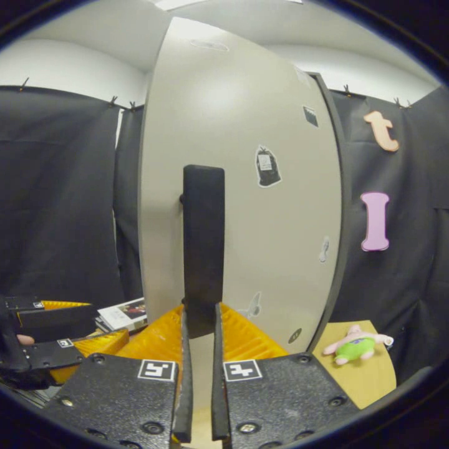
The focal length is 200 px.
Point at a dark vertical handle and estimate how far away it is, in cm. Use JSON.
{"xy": [203, 178], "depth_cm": 11.4}
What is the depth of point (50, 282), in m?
0.749
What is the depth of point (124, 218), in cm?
107.7
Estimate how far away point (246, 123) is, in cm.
15.7
